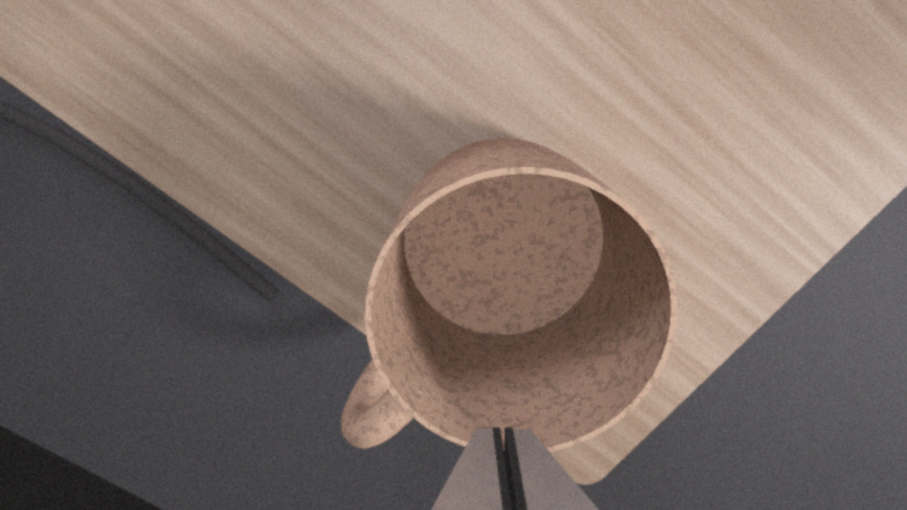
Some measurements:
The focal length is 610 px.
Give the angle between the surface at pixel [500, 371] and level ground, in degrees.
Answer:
88°
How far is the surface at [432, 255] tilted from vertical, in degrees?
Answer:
90°
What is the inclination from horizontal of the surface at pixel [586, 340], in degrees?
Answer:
88°
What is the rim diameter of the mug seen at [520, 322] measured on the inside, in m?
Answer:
0.069 m
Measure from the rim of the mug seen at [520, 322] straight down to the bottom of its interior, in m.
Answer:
0.064 m
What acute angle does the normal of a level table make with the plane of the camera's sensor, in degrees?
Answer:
73°
